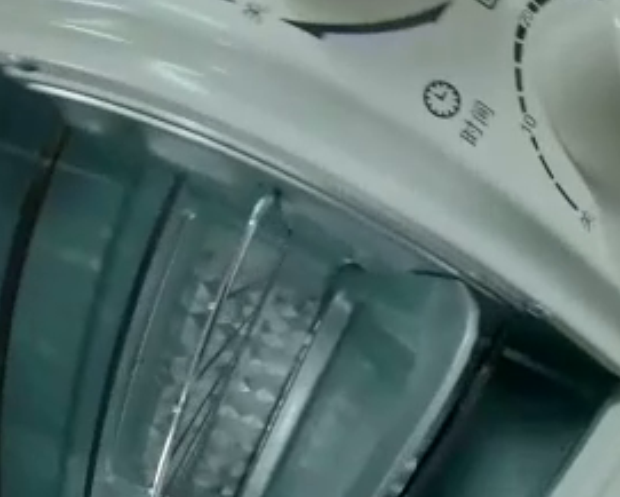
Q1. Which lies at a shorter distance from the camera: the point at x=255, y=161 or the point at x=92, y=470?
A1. Going with the point at x=255, y=161.

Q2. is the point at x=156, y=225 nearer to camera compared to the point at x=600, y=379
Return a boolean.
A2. False

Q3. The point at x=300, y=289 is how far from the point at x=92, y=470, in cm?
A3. Close to 25.8 cm.

